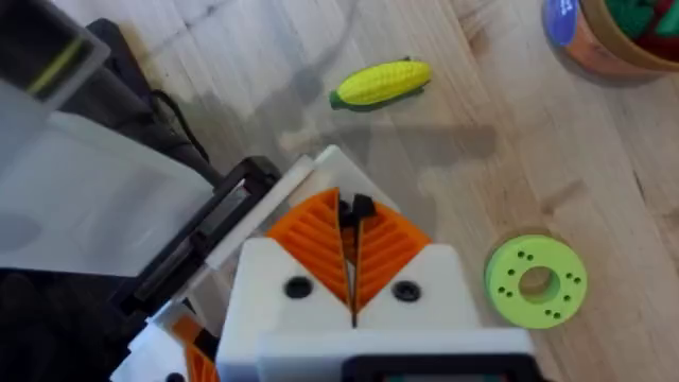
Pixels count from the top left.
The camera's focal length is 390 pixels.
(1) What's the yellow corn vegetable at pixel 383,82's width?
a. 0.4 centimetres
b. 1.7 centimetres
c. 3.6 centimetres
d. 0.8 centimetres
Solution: c
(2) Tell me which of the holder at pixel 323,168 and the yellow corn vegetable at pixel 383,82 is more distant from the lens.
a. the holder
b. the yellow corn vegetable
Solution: b
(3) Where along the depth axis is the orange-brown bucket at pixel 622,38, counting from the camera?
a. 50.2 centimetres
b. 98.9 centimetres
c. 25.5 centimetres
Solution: c
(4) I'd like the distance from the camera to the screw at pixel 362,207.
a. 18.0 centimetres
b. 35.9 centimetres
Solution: a
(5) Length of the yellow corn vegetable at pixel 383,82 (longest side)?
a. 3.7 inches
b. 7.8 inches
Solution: a
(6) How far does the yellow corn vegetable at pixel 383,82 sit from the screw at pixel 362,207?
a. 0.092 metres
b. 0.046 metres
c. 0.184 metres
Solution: c
